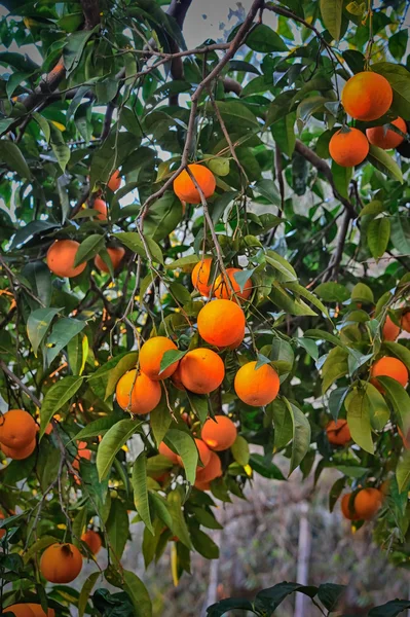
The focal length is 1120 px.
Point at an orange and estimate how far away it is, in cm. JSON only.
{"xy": [367, 96], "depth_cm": 163.8}
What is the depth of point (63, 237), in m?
2.018
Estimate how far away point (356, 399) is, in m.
1.730
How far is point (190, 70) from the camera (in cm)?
214.6
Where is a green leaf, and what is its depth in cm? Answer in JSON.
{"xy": [141, 490], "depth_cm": 154.7}
